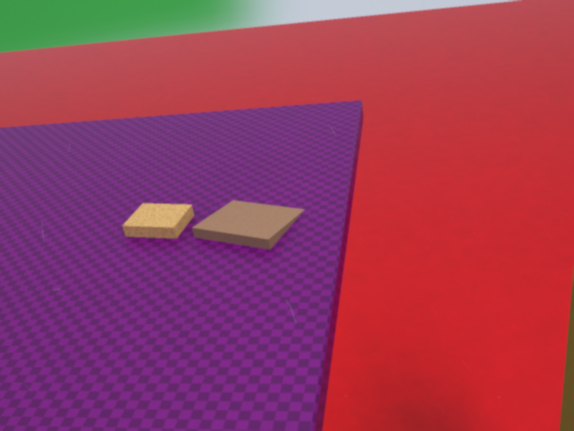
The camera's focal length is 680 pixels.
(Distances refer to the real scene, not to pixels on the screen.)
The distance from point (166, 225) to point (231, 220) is 3 inches.
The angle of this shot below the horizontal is 30°.
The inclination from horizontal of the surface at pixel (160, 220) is 0°.
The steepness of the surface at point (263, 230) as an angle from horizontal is 8°.
